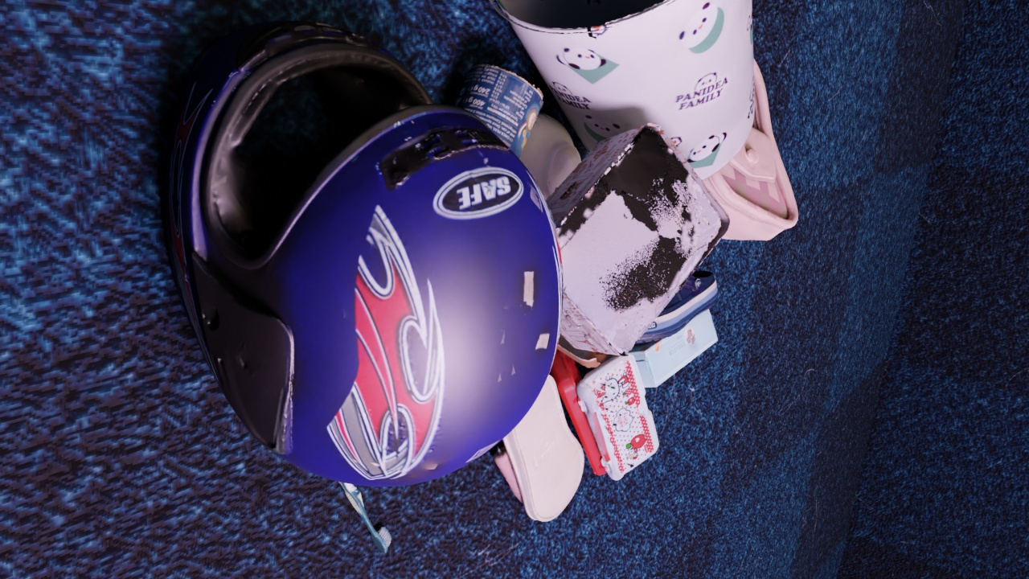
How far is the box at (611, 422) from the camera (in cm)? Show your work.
Edges: (560, 348), (615, 480)
Real span across the line of sight ≈ 17.8 cm
Span in the image = √((615 − 560)² + (480 − 348)²) = 143 px
Focal length ≈ 740 px
Distance = focal length × real span ÷ span in the image = 740 × 17.8 ÷ 143 = 92.1 cm
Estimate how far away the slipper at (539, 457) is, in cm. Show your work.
Edges: (550, 376), (539, 521)
Real span across the line of sight ≈ 17.3 cm
Span in the image = √((550 − 539)² + (521 − 376)²) = 145 px
Distance = focal length × real span ÷ span in the image = 740 × 17.3 ÷ 145 = 88.3 cm
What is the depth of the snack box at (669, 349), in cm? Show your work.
Edges: (639, 371), (716, 329)
Real span across the line of sight ≈ 11.6 cm
Span in the image = √((716 − 639)² + (371 − 329)²) = 88 px
Distance = focal length × real span ÷ span in the image = 740 × 11.6 ÷ 88 = 97.5 cm
